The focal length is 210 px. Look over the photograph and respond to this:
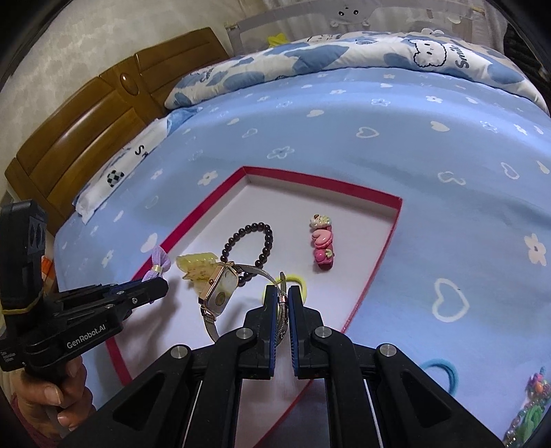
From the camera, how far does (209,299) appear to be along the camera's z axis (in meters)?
0.12

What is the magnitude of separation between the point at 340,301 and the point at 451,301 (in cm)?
9.4

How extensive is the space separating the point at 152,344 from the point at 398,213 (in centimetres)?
27.4

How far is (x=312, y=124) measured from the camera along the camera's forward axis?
348mm

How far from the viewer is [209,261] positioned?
188 millimetres

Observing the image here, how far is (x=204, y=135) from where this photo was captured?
52.7 centimetres

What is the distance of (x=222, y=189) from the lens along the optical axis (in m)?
0.27

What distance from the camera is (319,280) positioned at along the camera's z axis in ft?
0.56

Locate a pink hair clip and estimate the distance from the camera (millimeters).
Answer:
(322, 246), 179 millimeters

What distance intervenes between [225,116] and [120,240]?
47.7 centimetres

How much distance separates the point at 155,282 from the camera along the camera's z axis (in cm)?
16.2

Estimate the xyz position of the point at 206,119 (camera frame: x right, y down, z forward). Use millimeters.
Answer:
(-257, -413, 639)

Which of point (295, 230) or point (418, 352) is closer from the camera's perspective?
point (418, 352)

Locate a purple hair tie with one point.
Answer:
(157, 264)

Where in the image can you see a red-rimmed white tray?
(382, 241)

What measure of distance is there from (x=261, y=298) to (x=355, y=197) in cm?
13.2

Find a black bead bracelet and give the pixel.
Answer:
(267, 238)

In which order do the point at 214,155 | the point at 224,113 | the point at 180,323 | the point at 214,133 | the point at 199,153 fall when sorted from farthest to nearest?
the point at 224,113
the point at 214,133
the point at 199,153
the point at 214,155
the point at 180,323

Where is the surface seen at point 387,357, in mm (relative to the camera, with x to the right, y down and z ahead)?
(39, 44, 60)

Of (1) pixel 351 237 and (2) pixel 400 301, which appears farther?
(1) pixel 351 237

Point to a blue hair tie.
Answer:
[444, 372]

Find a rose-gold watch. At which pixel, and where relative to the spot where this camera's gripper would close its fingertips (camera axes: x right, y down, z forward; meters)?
[220,291], offset (-0.039, 0.000, 0.003)

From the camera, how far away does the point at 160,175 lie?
18.39 inches
